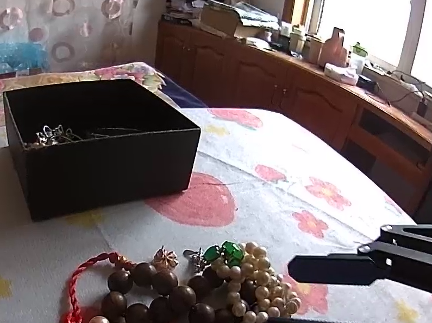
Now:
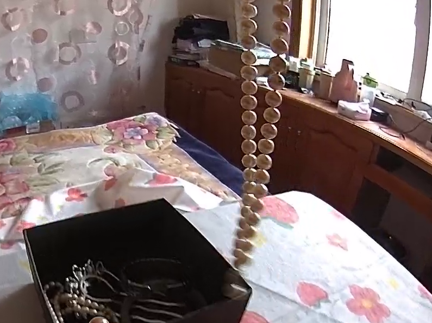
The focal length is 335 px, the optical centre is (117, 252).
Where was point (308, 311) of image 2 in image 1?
[265, 184]
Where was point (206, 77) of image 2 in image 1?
[197, 36]
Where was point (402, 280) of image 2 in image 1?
[365, 186]
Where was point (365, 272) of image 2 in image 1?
[326, 172]
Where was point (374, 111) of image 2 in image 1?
[362, 79]
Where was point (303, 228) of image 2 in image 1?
[266, 132]
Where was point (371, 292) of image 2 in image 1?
[332, 186]
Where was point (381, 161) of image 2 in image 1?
[365, 123]
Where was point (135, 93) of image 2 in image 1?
[126, 47]
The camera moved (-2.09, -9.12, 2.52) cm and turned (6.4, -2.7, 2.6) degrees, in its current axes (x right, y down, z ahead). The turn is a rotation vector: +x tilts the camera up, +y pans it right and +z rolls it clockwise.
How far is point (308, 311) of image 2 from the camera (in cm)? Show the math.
In image 1: (265, 184)
Lens distortion: too large to triangulate
Depth: about 26.0 cm
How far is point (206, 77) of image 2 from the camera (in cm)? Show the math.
In image 1: (197, 36)
Lens distortion: too large to triangulate
Depth: about 172.1 cm
